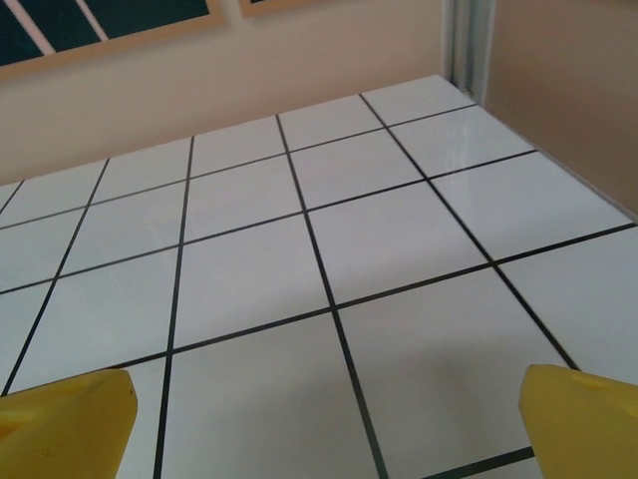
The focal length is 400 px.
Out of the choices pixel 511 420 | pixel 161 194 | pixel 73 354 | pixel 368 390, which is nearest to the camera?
pixel 511 420

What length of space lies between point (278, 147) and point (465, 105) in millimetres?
192

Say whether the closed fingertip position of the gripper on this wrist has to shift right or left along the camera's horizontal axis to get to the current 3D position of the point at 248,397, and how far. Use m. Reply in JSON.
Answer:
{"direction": "left", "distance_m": 0.038}

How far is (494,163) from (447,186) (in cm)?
4.8

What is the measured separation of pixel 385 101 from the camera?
431 millimetres

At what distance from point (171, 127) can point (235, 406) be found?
364 mm

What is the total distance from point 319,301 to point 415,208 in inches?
4.15

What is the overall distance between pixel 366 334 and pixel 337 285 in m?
0.041

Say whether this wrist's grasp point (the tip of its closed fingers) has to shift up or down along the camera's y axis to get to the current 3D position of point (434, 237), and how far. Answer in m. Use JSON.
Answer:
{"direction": "up", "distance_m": 0.039}

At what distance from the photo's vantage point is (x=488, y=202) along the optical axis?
27.9cm

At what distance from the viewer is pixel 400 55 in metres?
0.463

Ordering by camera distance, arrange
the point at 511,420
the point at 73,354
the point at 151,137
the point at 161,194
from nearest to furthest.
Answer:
the point at 511,420
the point at 73,354
the point at 161,194
the point at 151,137

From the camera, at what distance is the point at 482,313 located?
0.212 m

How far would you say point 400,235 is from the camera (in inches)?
10.63

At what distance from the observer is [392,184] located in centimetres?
31.5

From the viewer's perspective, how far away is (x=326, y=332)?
22.1 cm

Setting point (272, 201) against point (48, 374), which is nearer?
point (48, 374)

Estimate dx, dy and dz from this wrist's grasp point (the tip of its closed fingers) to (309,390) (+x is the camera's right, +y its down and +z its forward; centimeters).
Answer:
(-0.7, 3.9, 10.4)

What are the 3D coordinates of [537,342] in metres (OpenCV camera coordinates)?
(0.109, 0.049, 0.195)

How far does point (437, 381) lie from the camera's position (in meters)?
0.189

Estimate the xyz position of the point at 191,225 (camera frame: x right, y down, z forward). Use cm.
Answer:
(-10.4, -1.5, 32.3)

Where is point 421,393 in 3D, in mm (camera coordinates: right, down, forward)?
(49, 71, 186)

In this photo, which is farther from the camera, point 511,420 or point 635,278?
point 635,278

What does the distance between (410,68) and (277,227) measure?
0.302m

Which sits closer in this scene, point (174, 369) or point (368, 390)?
point (368, 390)

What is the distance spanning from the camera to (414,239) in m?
0.264

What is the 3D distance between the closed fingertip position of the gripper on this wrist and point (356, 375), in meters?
0.112
